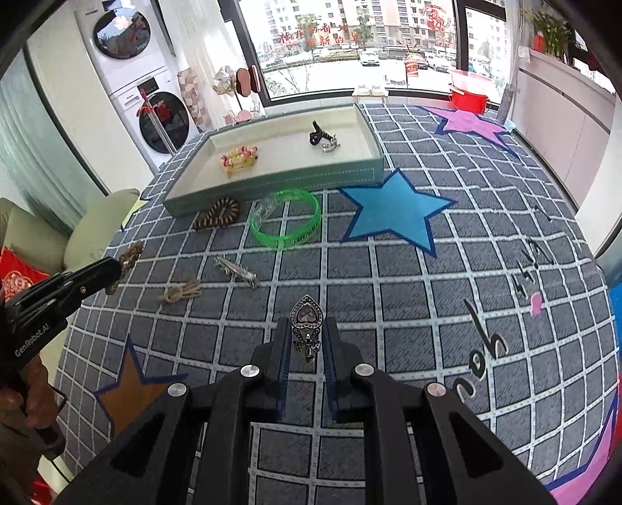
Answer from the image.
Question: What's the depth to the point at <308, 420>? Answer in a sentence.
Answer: The camera sees the point at <308, 420> at a depth of 13.9 cm.

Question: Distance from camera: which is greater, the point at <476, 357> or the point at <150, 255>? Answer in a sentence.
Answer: Between the point at <476, 357> and the point at <150, 255>, the greater distance from the camera belongs to the point at <150, 255>.

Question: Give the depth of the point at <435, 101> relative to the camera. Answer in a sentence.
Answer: The distance between the lens and the point at <435, 101> is 139.8 cm.

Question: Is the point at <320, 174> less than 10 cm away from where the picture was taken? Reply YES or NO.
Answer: NO.

